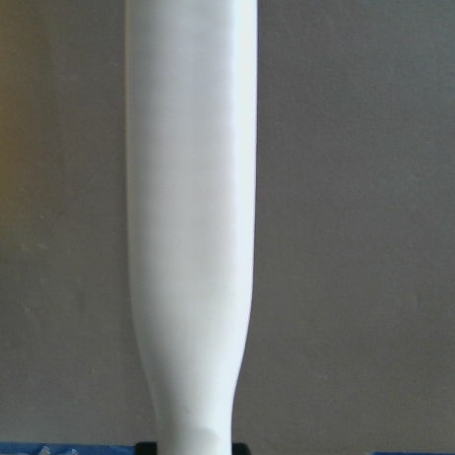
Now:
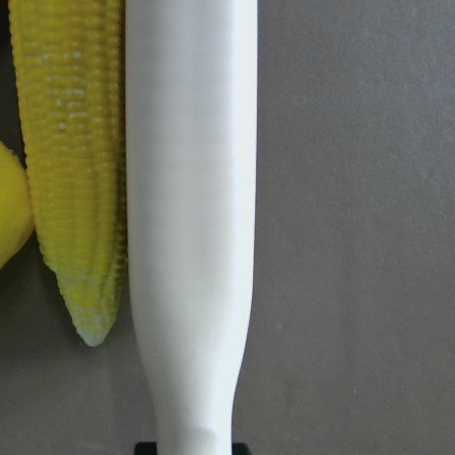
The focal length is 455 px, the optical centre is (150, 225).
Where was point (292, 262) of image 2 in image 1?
[72, 202]
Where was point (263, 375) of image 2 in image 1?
[60, 287]
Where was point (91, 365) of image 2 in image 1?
out of view
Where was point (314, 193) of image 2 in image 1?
[83, 149]
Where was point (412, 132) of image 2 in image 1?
hidden
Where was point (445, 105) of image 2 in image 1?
hidden
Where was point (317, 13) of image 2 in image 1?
[72, 7]
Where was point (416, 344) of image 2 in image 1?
hidden
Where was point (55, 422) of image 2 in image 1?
out of view
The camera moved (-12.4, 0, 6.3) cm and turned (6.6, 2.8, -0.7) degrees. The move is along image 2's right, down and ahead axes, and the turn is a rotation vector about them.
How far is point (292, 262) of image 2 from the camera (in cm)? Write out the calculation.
Match in image 1: (72, 202)
Lens distortion: small
Corrected for the turn = (72, 202) rotated by (-6.6, -2.8, 0.7) degrees = (49, 253)
Shift in x = 49 - 292 = -243 px
Pixels from centre = 49 - 150 = -101 px
Depth = (focal length * move right - pixels from centre * move ahead) / shift = (455 * (-12.4) - (-101) * 6.3) / (-243) = (-5642 - (-636.3)) / (-243) = -5005.7 / (-243) = 20.6 cm
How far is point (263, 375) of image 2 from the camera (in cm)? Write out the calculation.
Match in image 1: (60, 287)
Lens distortion: small
Corrected for the turn = (60, 287) rotated by (-6.6, -2.8, 0.7) degrees = (33, 341)
Shift in x = 33 - 263 = -230 px
Pixels from centre = 33 - 150 = -117 px
Depth = (focal length * move right - pixels from centre * move ahead) / shift = (455 * (-12.4) - (-117) * 6.3) / (-230) = (-5642 - (-737.1)) / (-230) = -4904.9 / (-230) = 21.3 cm
